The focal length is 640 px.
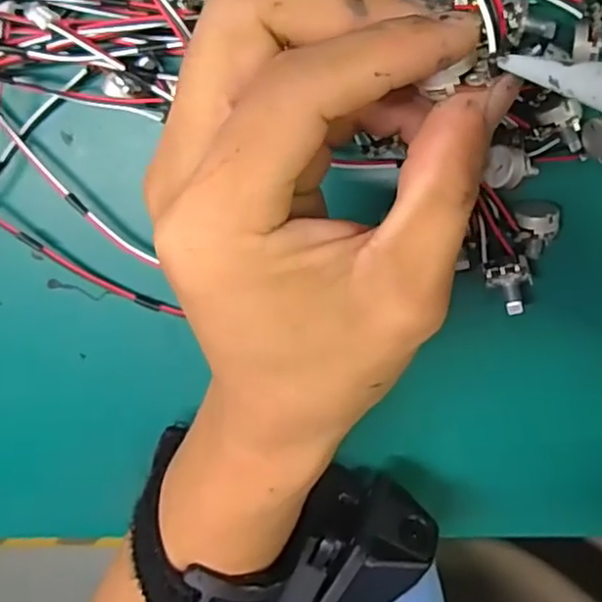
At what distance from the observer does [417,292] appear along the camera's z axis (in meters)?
0.146

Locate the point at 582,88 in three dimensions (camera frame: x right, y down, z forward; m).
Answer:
(0.054, -0.040, 0.111)

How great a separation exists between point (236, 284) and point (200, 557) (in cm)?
11.5

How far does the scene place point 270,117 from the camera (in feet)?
0.418

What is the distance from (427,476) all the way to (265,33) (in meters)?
0.195

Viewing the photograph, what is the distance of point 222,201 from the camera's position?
0.131 m

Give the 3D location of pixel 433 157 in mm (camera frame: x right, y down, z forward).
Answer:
(30, -33, 138)

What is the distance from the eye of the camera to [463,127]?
0.448 ft

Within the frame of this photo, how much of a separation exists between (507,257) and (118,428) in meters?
0.177

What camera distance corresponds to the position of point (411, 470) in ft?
0.894

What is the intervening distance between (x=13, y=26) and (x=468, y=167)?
7.39 inches

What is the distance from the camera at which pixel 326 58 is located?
12.6 cm

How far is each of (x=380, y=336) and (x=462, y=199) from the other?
0.119 feet

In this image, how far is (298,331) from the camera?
148 mm

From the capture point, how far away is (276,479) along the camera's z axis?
7.56 inches

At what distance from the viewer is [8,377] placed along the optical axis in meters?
0.294

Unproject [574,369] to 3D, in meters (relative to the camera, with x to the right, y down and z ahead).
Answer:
(0.105, 0.025, 0.240)
